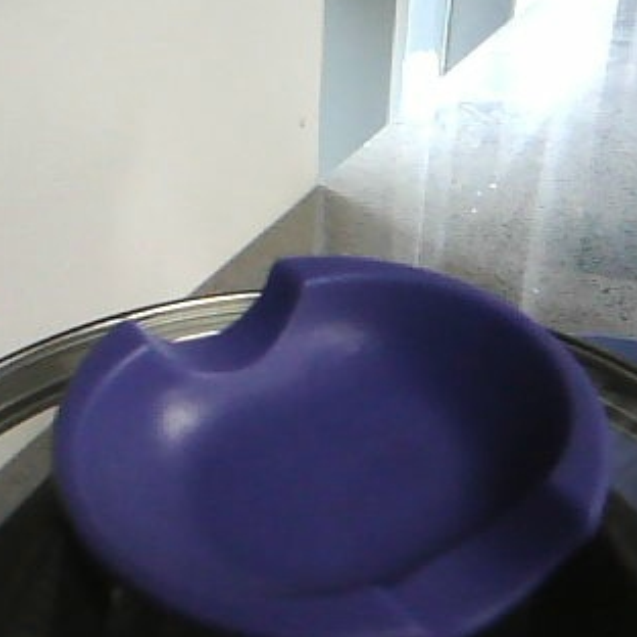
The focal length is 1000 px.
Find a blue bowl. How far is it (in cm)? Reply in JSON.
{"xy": [356, 470], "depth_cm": 11.8}
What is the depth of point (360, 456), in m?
0.120
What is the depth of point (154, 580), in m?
0.094
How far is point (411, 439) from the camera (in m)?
0.121
